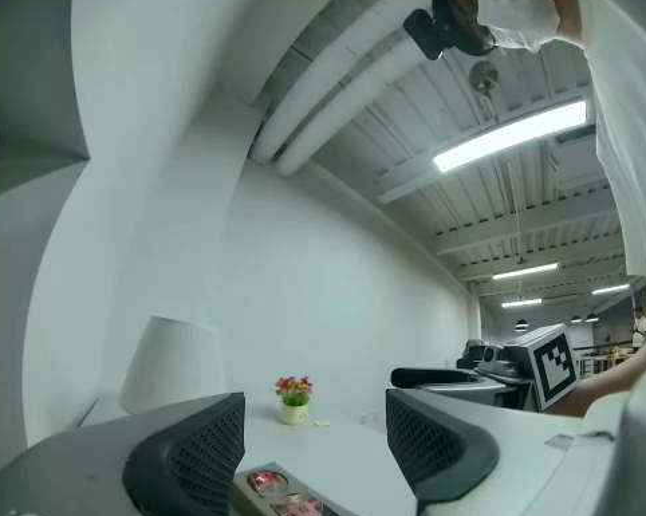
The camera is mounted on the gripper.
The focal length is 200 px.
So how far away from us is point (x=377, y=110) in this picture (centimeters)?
The camera sees point (x=377, y=110) at a depth of 160.2 cm.

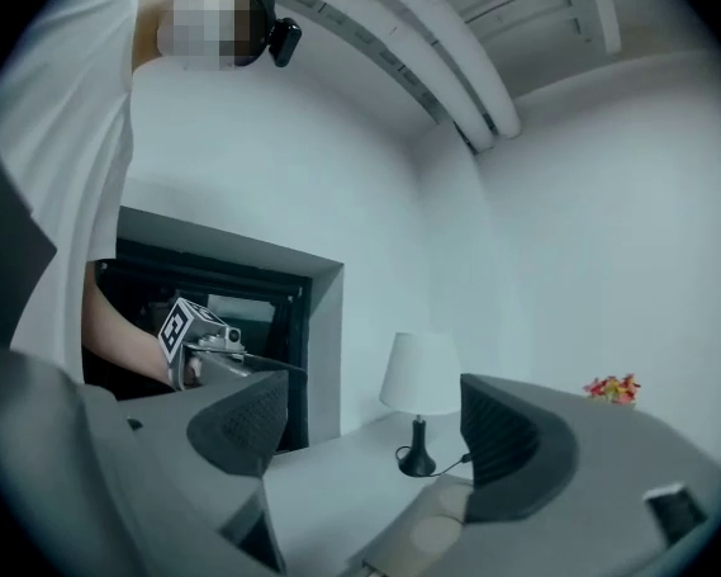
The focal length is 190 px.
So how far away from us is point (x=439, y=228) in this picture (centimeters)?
The camera sees point (x=439, y=228) at a depth of 107.8 cm.

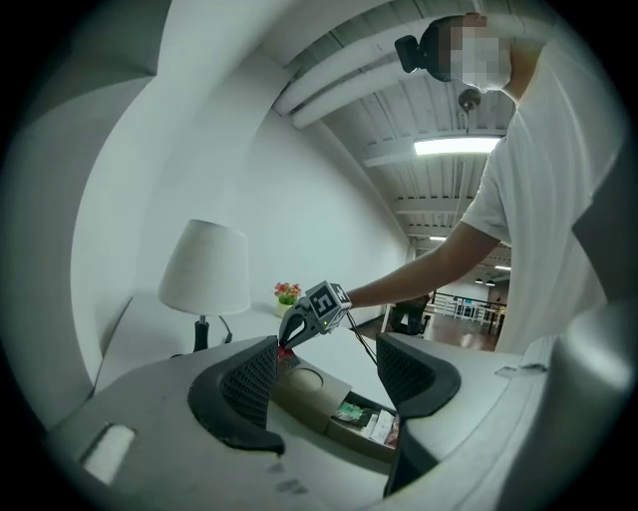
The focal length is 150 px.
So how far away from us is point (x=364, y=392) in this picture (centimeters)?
The camera sees point (x=364, y=392) at a depth of 33.7 cm.

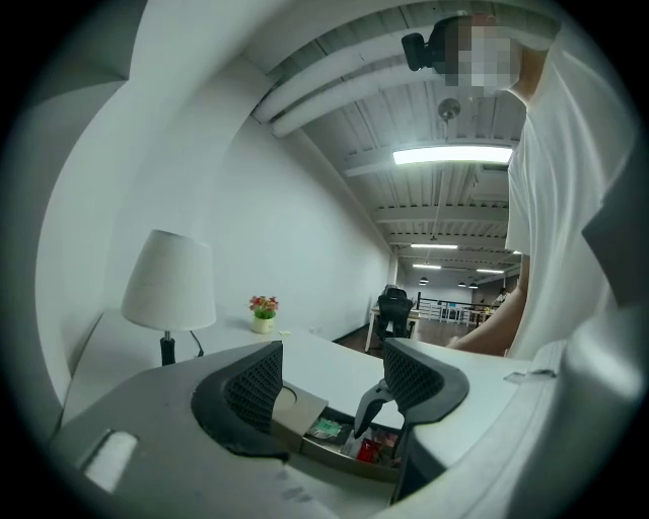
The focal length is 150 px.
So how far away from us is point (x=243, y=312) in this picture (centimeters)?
The camera sees point (x=243, y=312) at a depth of 113.6 cm.

